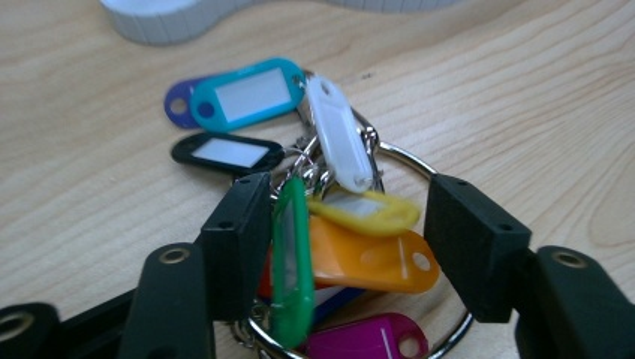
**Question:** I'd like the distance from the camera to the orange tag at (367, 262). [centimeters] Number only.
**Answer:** 9.7

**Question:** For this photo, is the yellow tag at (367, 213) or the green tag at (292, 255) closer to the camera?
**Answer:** green tag

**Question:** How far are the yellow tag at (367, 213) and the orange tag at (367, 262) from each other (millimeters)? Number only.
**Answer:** 16

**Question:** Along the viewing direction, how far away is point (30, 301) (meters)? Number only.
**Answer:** 0.107

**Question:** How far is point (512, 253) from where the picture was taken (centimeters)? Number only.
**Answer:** 6.5

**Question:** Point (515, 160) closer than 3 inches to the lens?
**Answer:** no

